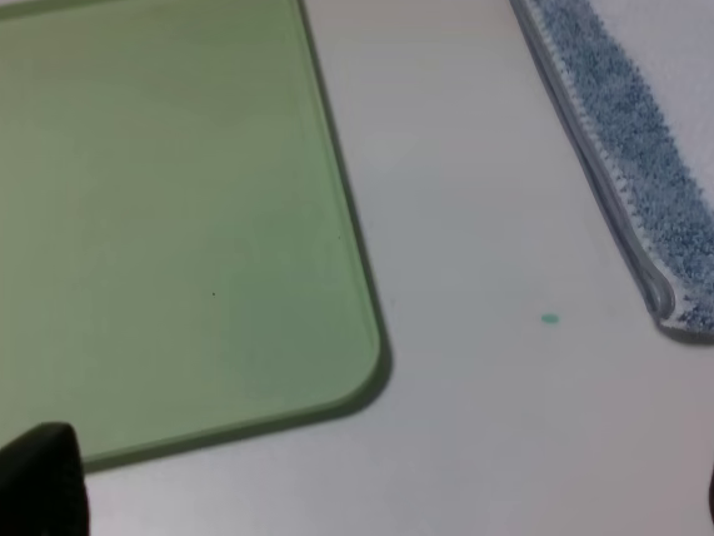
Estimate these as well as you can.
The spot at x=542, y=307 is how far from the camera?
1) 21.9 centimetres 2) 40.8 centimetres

2)

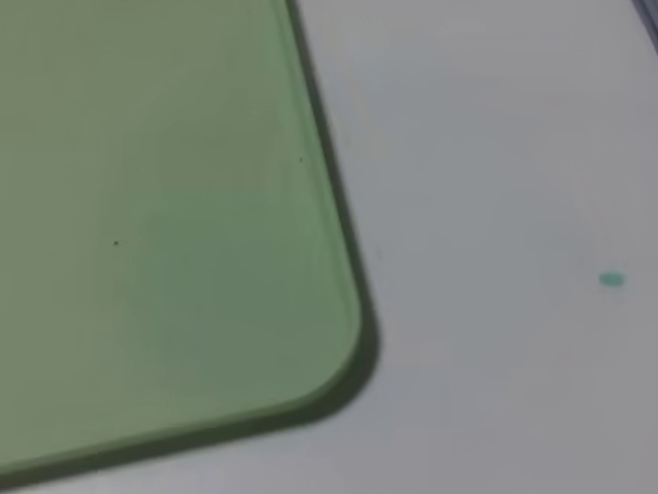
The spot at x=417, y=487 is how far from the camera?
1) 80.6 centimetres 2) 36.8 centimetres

2)

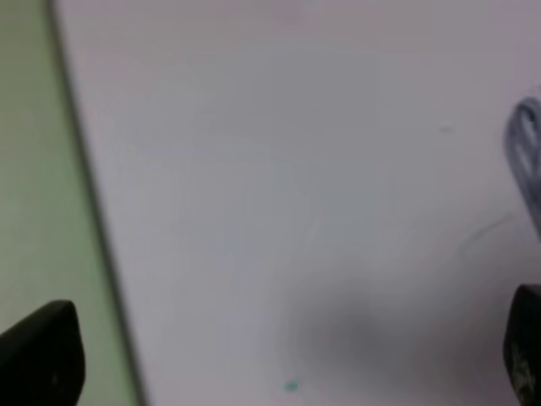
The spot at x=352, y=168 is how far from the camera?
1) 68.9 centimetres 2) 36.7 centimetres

2)

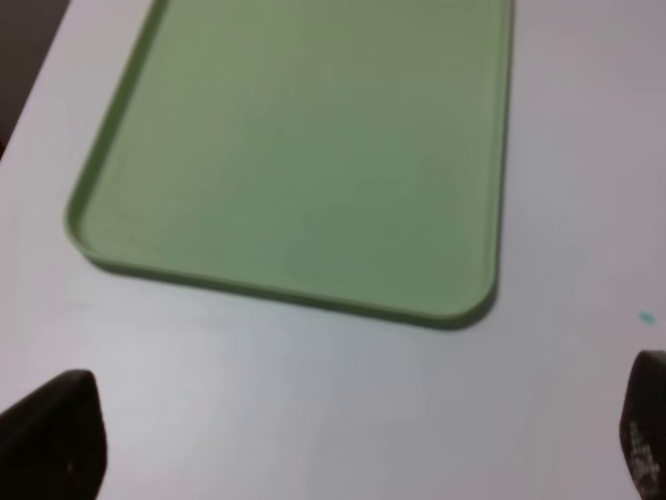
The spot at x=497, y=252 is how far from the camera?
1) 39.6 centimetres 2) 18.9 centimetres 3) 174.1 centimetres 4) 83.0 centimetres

1)

